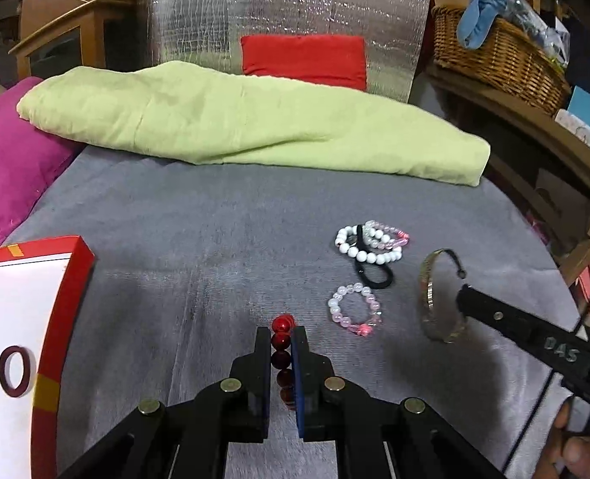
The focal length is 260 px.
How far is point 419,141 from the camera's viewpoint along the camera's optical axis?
0.397m

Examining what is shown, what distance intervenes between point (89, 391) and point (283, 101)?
1.488 ft

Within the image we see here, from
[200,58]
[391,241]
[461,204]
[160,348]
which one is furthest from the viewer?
[200,58]

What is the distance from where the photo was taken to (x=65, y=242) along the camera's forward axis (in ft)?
0.576

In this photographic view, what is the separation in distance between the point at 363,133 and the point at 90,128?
435 millimetres

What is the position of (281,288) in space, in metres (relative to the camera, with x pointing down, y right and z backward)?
(0.041, -0.011, -0.215)

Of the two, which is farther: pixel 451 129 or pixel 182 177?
pixel 451 129

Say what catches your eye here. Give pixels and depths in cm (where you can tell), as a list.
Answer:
- clear pink bracelet [392, 234]
- white bead bracelet [366, 247]
- red bead bracelet [282, 360]
- small pink-and-white bead bracelet [356, 311]
- green folded blanket [234, 116]: 35.6 cm
- black hair tie [375, 273]

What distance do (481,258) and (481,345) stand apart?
14.2cm

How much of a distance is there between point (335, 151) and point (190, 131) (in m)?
0.215

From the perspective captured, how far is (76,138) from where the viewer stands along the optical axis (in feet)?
0.955

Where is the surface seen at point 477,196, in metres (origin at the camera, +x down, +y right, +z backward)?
(-0.097, 0.367, -0.428)

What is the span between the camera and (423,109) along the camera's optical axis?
895 mm

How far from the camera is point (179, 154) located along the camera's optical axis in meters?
0.345

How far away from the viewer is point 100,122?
285mm

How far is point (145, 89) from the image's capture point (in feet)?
1.073

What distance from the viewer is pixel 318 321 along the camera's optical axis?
7.71 inches

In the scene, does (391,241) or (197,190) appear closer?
(391,241)
